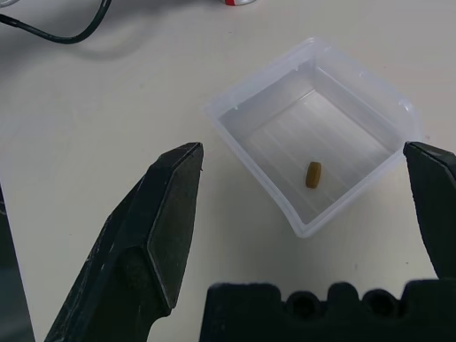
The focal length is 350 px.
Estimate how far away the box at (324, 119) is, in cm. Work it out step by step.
Actual size ≈ 13.4 cm
Edge pixels: (252, 175), (378, 78)
Size in pixels = sqrt((378 - 252)^2 + (175 - 78)^2) = 159 px
Depth = focal length * actual size / size in pixels = 350 * 13.4 / 159 = 29.5 cm
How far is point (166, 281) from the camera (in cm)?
8.5
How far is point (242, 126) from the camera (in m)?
0.293
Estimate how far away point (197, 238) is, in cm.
24.4
